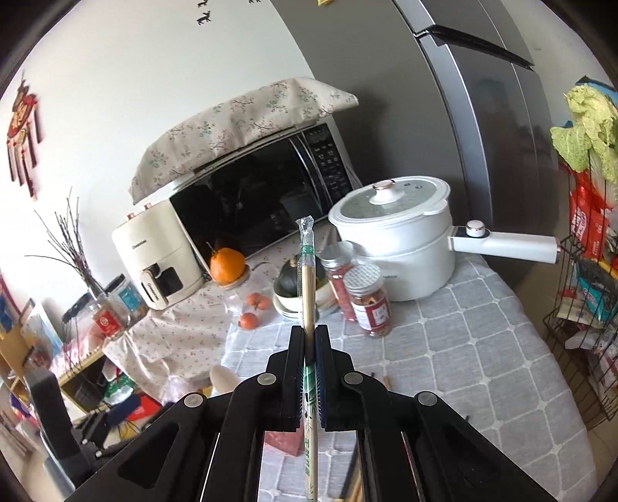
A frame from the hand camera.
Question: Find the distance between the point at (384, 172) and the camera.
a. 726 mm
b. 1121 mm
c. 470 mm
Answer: a.

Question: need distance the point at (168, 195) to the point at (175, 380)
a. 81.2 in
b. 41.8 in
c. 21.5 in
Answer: c.

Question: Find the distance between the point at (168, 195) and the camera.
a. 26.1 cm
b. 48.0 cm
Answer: b.

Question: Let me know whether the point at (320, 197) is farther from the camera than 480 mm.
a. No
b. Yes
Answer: b.

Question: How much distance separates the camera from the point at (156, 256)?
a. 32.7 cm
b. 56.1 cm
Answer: b.

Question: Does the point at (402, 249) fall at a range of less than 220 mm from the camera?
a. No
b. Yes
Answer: a.

